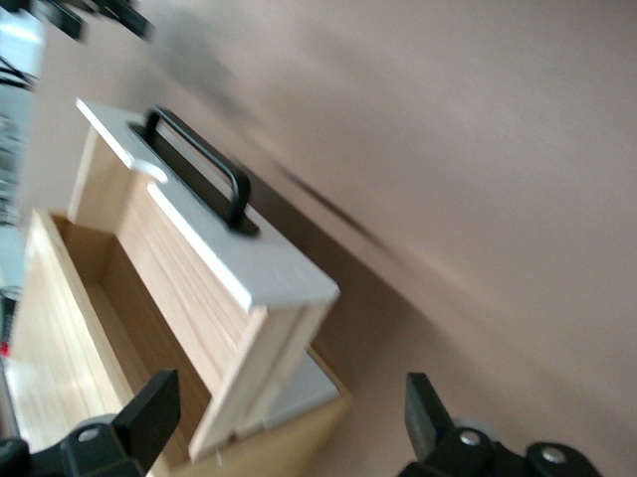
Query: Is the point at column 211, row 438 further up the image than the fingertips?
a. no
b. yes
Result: a. no
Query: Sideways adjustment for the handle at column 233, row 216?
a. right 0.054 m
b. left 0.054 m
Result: b. left 0.054 m
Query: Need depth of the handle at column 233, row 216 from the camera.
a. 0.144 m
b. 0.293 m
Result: b. 0.293 m
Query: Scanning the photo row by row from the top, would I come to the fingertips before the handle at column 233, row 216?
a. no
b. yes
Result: a. no
